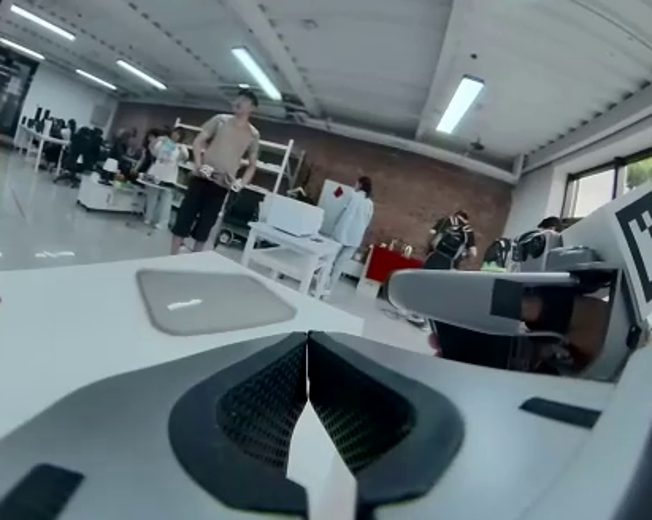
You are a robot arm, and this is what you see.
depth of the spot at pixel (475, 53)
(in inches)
61.5 in
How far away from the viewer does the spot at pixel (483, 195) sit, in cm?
374.5 cm
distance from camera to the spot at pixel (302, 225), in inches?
70.9 in
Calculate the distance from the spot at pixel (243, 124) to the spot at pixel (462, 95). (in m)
2.156 m
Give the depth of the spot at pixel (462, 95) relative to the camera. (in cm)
184.3 cm
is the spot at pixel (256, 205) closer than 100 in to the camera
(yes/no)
no
